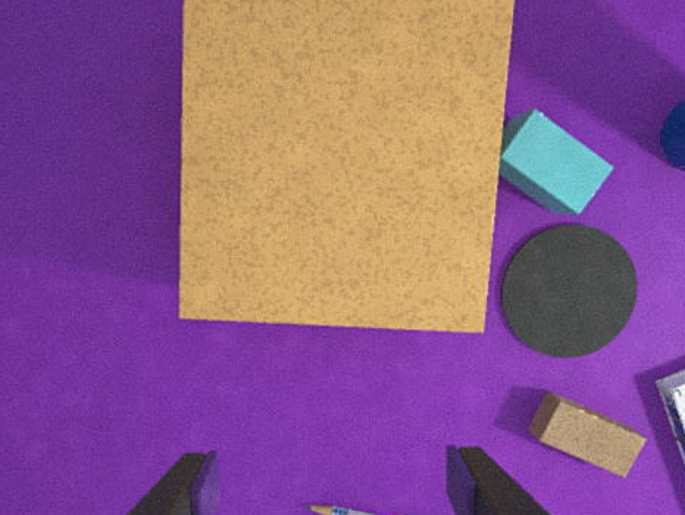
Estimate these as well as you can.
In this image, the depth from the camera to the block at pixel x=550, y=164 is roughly 39.2 centimetres.
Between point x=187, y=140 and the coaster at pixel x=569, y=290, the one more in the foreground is point x=187, y=140.
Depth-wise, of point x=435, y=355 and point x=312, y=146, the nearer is point x=312, y=146.
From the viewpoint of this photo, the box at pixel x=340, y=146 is 34.3 centimetres away.
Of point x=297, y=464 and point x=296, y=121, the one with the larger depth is point x=297, y=464.
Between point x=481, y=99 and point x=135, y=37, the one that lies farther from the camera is point x=135, y=37.
